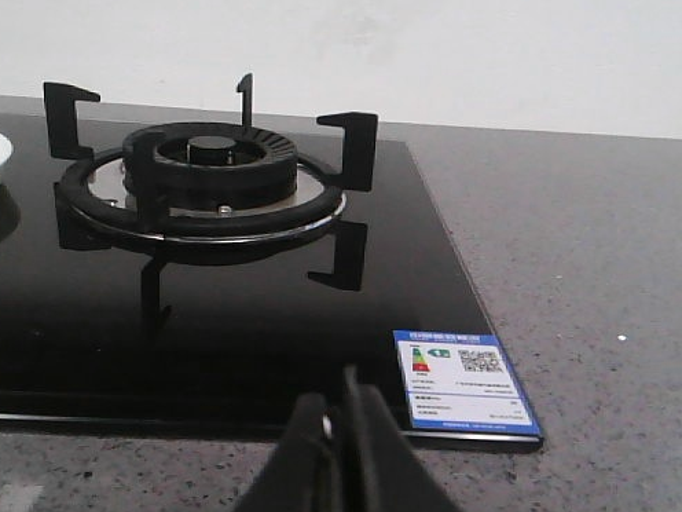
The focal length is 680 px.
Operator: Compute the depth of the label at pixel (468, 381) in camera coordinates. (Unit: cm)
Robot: ~26.4 cm
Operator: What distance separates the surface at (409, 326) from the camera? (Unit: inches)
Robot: ~11.8 in
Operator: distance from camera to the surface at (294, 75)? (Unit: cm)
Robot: ~68.2 cm
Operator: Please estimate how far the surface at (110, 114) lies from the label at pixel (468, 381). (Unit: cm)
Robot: ~49.4 cm
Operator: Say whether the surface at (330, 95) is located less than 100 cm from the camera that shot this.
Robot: yes
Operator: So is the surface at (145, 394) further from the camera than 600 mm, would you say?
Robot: no
